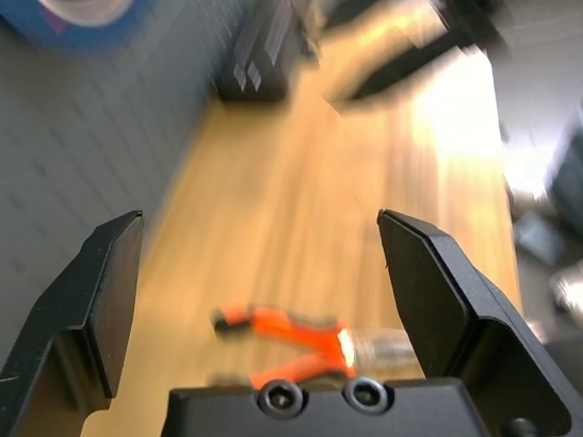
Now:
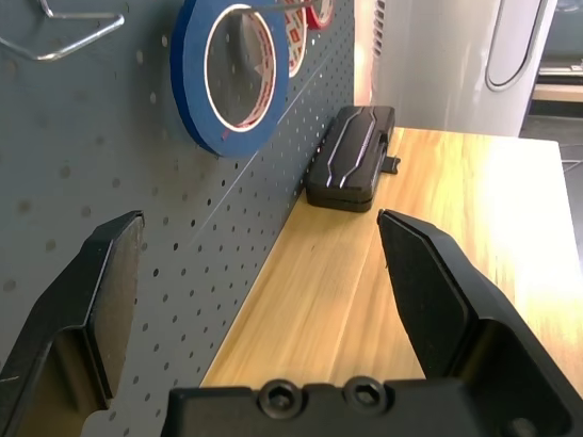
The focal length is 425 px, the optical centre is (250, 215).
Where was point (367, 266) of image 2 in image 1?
[287, 167]
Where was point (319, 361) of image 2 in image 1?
[240, 273]
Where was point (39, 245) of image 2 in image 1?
out of view
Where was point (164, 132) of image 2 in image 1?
out of view
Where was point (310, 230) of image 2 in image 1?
[227, 138]
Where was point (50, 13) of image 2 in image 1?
out of view
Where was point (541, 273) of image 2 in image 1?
[464, 151]
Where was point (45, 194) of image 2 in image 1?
out of view
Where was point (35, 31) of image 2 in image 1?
out of view
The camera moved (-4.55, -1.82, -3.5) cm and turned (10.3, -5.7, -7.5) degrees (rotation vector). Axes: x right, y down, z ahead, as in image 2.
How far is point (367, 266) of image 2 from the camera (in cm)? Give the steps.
Match in image 1: (287, 167)
Lens distortion: small
Corrected for the turn = (287, 167) rotated by (-10.3, 5.7, 7.5) degrees = (331, 251)
Parallax in x = 331 − 367 = -36 px
Pixels from centre = 331 − 250 = 81 px
Depth = (focal length × move right − pixels from centre × move ahead) / parallax = (425 × (-4.55) − 81 × (-3.5)) / (-36) = (-1933.75 − (-283.5)) / (-36) = -1650.25 / (-36) = 45.8 cm
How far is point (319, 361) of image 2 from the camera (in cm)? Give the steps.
Match in image 1: (240, 273)
Lens distortion: small
Corrected for the turn = (240, 273) rotated by (-10.3, 5.7, 7.5) degrees = (270, 355)
Parallax in x = 270 − 319 = -49 px
Pixels from centre = 270 − 250 = 20 px
Depth = (focal length × move right − pixels from centre × move ahead) / parallax = (425 × (-4.55) − 20 × (-3.5)) / (-49) = (-1933.75 − (-70)) / (-49) = -1863.75 / (-49) = 38.0 cm
